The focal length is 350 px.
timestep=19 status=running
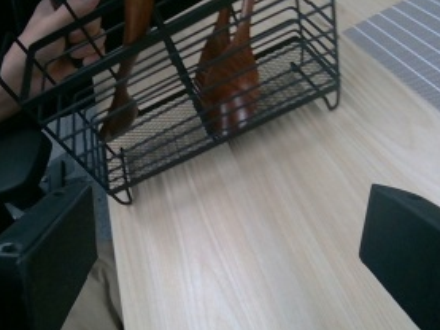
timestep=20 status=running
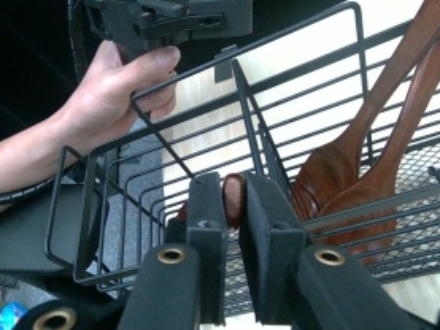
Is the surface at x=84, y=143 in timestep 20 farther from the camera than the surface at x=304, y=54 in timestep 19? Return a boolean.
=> false
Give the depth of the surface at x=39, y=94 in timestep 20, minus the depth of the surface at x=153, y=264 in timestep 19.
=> 866 millimetres
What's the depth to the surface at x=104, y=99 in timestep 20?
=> ~262 millimetres
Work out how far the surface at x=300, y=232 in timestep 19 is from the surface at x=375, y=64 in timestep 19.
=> ~167 millimetres
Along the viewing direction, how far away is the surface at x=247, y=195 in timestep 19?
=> ~269 millimetres
